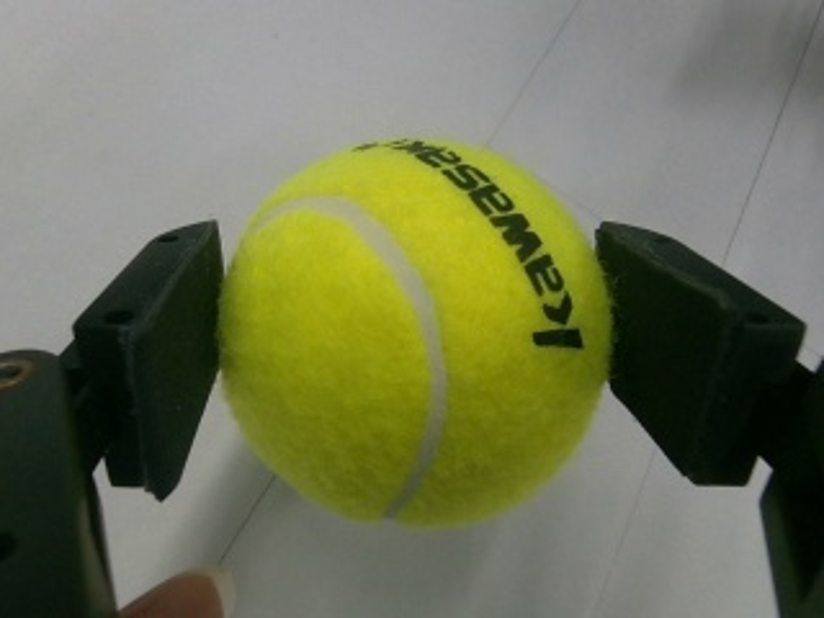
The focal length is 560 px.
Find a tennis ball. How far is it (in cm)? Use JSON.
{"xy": [413, 302], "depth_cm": 6.3}
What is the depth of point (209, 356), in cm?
9.4
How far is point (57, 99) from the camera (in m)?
0.17
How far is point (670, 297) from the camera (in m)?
0.08
